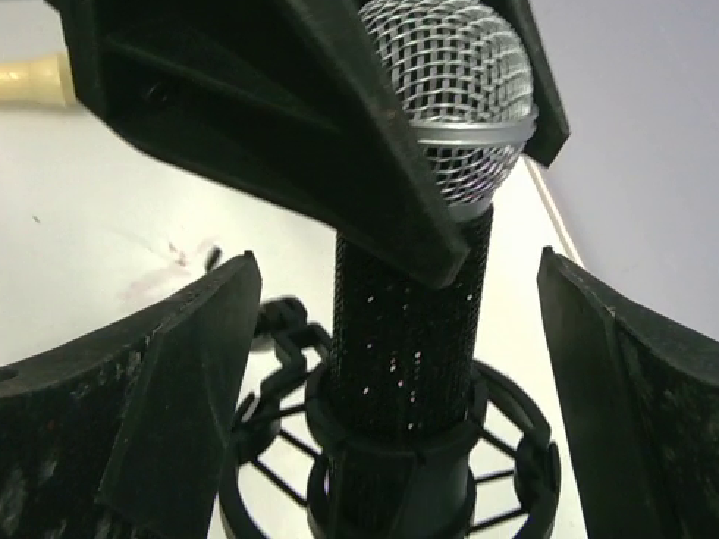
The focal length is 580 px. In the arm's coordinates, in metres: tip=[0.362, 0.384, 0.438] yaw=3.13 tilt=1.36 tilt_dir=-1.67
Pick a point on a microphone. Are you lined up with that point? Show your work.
Microphone: at (399, 366)
Going straight down, the gripper lands at: (398, 265)
Offset right in the picture: about 0.000 m
Offset up in the picture: about -0.025 m
Picture right, in the arm's axes = (cos(yaw), sin(yaw)) = (cos(3.13), sin(3.13)) = (-1.000, 0.012)
Picture up, in the arm's axes = (-sin(yaw), cos(yaw)) = (-0.012, -1.000)
Move = offset right * picture right + offset up * picture up = 0.000 * (-1.000, 0.012) + (-0.025) * (-0.012, -1.000) = (0.000, 0.025) m
Target = tip + move = (0.362, 0.384) + (0.000, 0.025) = (0.362, 0.409) m
Length of the move = sqrt(0.000^2 + 0.025^2) = 0.025 m
Lined up (within 0.02 m)? 0.025 >= 0.02, so no
